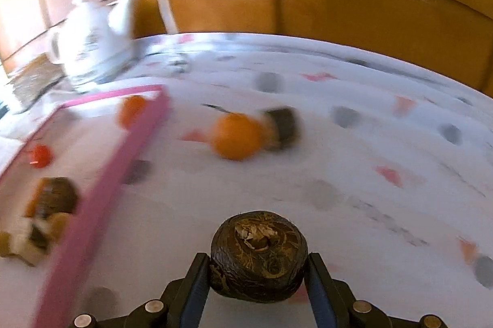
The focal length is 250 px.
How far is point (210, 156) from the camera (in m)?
0.210
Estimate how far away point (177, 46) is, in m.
0.401
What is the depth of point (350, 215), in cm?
17.0
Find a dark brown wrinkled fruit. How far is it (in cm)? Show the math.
Position in the image: (259, 252)
Edge pixels: (211, 248), (304, 263)
Size in the image = √((304 - 211)² + (263 - 248)²) = 94 px
Physical size ≈ 4.2 cm
Depth = focal length × physical size / size in the image = 250 × 4.2 / 94 = 11.2 cm
